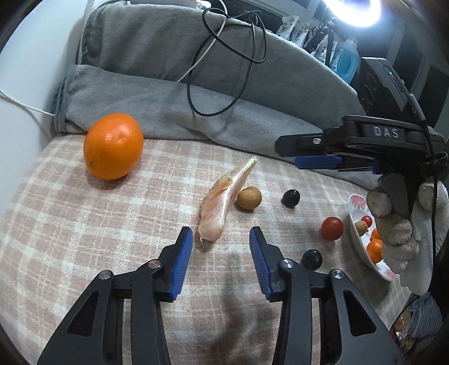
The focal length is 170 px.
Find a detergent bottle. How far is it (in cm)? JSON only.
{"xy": [339, 63], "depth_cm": 44.9}
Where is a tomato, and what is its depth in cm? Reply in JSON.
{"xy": [332, 227], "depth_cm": 18.3}
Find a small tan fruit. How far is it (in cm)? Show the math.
Pixel: (250, 196)
Endpoints: (238, 205), (260, 191)
Size in pixels = sqrt((260 - 238)^2 + (205 - 191)^2) = 26 px
Actual size ≈ 2.7 cm
Depth = focal length * actual size / size in pixels = 170 * 2.7 / 26 = 17.7 cm
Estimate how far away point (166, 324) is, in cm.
8.6
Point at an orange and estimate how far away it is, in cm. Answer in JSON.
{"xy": [112, 148], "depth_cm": 12.5}
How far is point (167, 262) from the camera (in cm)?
7.9
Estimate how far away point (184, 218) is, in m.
0.155
